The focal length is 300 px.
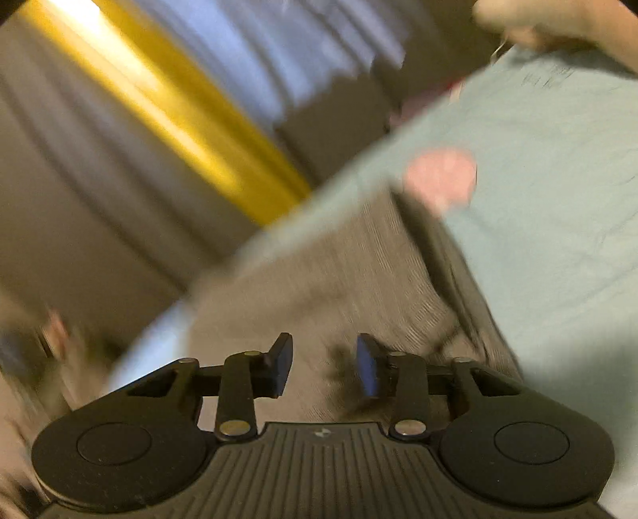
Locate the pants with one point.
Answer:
(319,288)

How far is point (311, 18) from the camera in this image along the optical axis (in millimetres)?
818

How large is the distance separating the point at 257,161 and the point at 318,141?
0.257 meters

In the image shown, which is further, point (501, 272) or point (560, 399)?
point (501, 272)

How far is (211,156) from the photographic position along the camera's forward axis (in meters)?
1.054

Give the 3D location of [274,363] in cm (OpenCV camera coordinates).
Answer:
(-1.7, 3.3, 10.1)

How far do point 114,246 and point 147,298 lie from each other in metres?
0.317

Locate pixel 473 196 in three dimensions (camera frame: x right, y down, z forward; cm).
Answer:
(14.8, -7.4, 25.8)

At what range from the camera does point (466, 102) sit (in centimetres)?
37.1

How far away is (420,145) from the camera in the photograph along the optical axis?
0.380m

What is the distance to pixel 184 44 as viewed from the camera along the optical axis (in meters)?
0.794

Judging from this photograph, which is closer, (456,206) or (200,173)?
(456,206)

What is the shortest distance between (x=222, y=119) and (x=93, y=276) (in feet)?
3.352

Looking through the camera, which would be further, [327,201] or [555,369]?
[327,201]

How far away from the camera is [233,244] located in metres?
1.247

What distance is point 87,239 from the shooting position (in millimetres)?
1083

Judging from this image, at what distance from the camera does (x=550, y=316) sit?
0.152 meters

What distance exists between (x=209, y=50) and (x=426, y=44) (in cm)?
86.2
